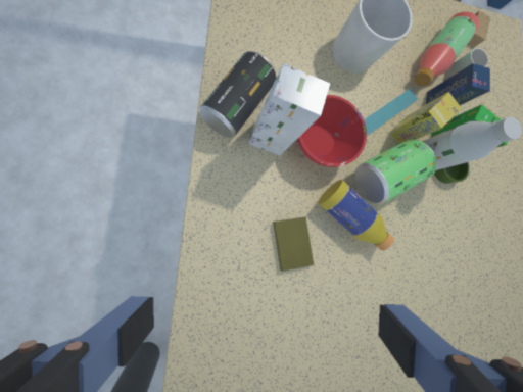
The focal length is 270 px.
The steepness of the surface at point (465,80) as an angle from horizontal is 90 deg.
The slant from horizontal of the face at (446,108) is 0 deg.
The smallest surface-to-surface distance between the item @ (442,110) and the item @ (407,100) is 1.3 centimeters.
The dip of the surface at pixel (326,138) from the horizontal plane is 0 deg.
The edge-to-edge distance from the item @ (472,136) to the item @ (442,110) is 1.3 centimeters.
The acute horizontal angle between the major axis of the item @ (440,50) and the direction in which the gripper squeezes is 52 deg.
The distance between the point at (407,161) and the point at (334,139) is 12.2 centimeters.
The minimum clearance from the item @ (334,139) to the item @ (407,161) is 1.7 centimeters.
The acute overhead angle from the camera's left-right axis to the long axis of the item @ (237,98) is 56 deg.
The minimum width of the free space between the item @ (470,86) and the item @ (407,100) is 2.3 centimeters.
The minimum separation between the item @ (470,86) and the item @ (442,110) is 3.9 centimeters.
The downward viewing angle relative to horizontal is 76 deg.
